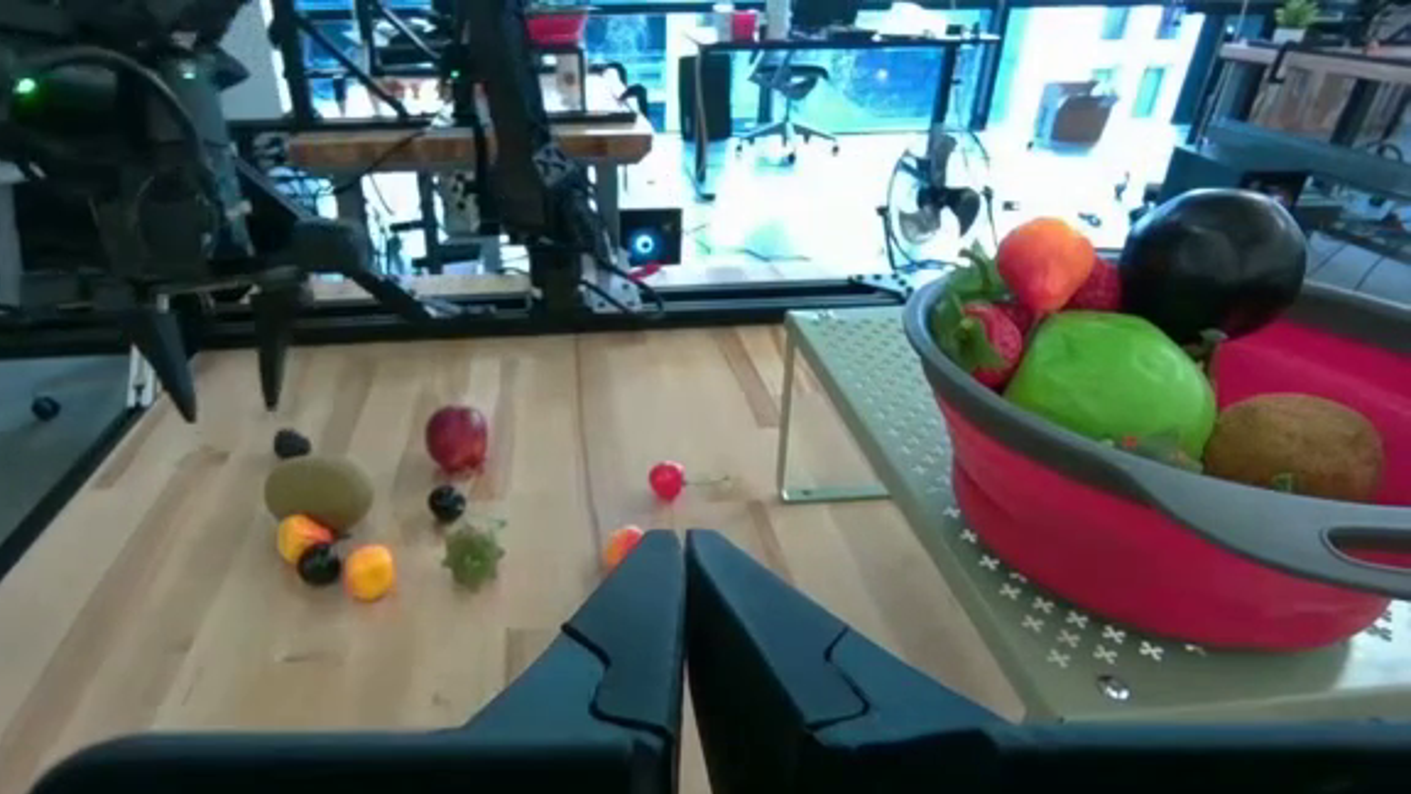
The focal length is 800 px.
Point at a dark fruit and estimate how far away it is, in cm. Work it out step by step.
Position in the image: (1211, 260)
Opposite edges: (1202, 189), (1221, 330)
Size in the image = sqrt((1221 - 1202)^2 + (330 - 189)^2) = 142 px
Actual size: about 5.0 cm
Distance = focal length * actual size / size in the image = 800 * 5.0 / 142 = 28.2 cm
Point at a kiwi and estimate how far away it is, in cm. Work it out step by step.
Position in the image: (319, 486)
Opposite edges: (267, 478), (371, 503)
Size in the image = sqrt((371 - 267)^2 + (503 - 478)^2) = 107 px
Actual size: about 7.0 cm
Distance = focal length * actual size / size in the image = 800 * 7.0 / 107 = 52.3 cm
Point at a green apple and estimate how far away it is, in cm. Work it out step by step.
Position in the image: (1108, 378)
Opposite edges: (1031, 343), (1214, 419)
Size in the image = sqrt((1214 - 1031)^2 + (419 - 343)^2) = 198 px
Actual size: about 6.1 cm
Distance = focal length * actual size / size in the image = 800 * 6.1 / 198 = 24.6 cm
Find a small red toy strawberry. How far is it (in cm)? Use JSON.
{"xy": [1098, 295], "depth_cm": 29.0}
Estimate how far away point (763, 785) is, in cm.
6.9
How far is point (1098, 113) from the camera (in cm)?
351.0
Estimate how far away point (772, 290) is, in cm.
85.1
